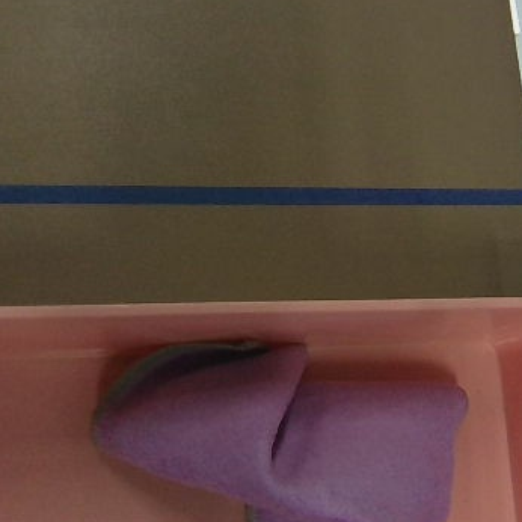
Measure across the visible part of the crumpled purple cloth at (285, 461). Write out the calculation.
True span: about 17.4 cm
Endpoints: (95, 427), (449, 491)
Span in the image = sqrt((449 - 95)^2 + (491 - 427)^2) = 360 px
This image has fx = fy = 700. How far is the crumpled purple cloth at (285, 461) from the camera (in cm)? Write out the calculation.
Depth = focal length * true span / span in the image = 700 * 17.4 / 360 = 33.8 cm
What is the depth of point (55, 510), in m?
0.33
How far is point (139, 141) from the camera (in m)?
0.38
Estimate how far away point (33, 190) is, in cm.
36.3
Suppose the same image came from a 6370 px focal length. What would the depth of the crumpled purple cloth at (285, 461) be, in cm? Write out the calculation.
Depth = focal length * true span / span in the image = 6370 * 17.4 / 360 = 307.9 cm
